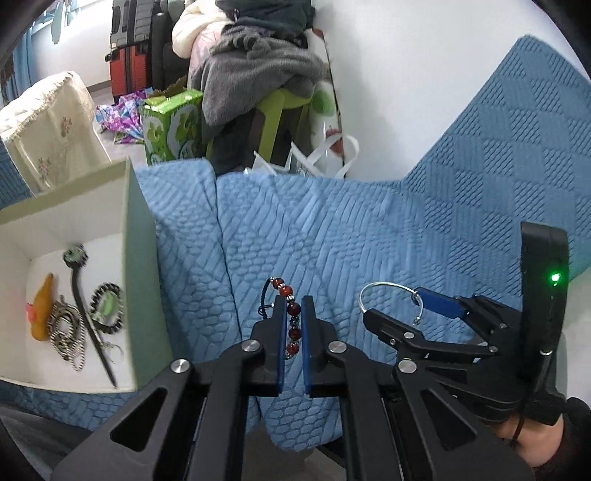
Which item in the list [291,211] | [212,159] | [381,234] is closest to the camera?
[291,211]

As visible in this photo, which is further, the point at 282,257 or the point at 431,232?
the point at 431,232

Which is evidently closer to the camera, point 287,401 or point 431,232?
point 287,401

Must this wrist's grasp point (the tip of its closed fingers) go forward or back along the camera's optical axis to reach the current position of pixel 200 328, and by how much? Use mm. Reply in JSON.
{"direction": "forward", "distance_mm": 67}

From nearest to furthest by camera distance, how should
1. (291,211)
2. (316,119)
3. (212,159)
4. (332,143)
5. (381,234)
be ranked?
(291,211) → (381,234) → (332,143) → (316,119) → (212,159)

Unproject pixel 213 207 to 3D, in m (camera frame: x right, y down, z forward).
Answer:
(-0.100, -0.047, 0.274)

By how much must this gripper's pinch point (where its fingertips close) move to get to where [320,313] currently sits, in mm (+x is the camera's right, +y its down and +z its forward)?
(30, 40, 108)

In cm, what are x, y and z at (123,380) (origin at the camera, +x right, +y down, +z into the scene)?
(-16.6, 13.4, 14.7)

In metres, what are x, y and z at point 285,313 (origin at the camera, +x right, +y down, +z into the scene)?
(-0.004, 0.034, 0.107)

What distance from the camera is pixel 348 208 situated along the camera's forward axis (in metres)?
0.351

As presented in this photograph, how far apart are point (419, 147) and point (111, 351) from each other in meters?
0.661

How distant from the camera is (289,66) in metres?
0.406

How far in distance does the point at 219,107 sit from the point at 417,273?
58.8 cm

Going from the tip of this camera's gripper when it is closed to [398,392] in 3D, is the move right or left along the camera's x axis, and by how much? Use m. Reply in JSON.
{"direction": "right", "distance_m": 0.034}

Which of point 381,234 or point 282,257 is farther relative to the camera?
point 381,234

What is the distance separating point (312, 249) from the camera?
29.0cm

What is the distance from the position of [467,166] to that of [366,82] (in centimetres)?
42.9

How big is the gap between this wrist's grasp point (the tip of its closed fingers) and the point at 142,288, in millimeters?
111

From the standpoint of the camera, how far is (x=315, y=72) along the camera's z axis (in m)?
0.438

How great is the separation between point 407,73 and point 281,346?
2.090 ft

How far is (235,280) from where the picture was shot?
236 mm

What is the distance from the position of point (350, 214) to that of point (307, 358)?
11.73 inches

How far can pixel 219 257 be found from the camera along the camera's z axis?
0.243 m

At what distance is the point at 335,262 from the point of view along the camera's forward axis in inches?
11.45

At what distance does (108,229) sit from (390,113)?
25.48 inches

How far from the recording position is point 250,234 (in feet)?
0.888

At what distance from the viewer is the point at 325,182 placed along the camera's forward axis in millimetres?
369
